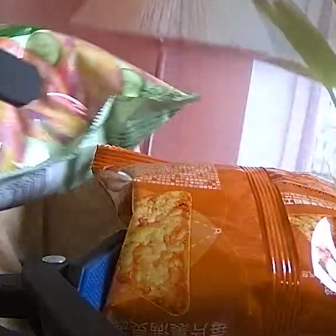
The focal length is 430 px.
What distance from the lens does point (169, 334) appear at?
4.02 inches

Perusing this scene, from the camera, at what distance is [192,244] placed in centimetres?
11.3

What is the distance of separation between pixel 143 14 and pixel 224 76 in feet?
0.387

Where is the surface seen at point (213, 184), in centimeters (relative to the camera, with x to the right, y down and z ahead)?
(1.4, 0.5, 13.2)

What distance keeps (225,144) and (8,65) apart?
370 millimetres

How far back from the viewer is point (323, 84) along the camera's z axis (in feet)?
1.587

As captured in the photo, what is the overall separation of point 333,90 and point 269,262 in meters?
0.430

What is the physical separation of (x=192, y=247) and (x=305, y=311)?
0.110ft

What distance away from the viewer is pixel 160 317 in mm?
103

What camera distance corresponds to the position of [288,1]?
458 mm

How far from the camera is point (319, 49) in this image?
472 mm

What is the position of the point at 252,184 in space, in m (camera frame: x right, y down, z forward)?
(0.026, 0.005, 0.132)

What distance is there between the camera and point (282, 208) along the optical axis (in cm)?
12.3

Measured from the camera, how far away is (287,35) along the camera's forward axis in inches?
18.54

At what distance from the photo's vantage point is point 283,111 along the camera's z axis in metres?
0.500

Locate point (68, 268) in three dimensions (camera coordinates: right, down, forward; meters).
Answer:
(-0.025, 0.024, 0.103)
